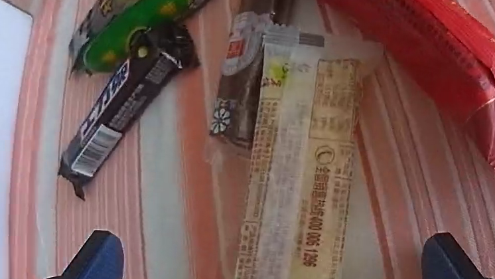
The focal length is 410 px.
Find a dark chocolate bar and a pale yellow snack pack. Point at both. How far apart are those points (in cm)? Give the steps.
Dark chocolate bar: pixel (126, 101), depth ≈ 18.7 cm
Pale yellow snack pack: pixel (302, 175), depth ≈ 13.8 cm
Offset across the image ≈ 8.4 cm
Depth offset = 18.7 − 13.8 = 4.9 cm
Straight-line distance = √(offset across the image² + depth offset²) = √(8.4² + 4.9²) = 9.7 cm
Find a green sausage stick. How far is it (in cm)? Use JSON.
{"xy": [149, 14], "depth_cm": 19.8}
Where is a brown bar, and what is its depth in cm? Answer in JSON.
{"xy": [255, 42], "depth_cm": 15.4}
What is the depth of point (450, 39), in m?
0.101
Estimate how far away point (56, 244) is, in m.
0.213
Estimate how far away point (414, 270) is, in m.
0.114
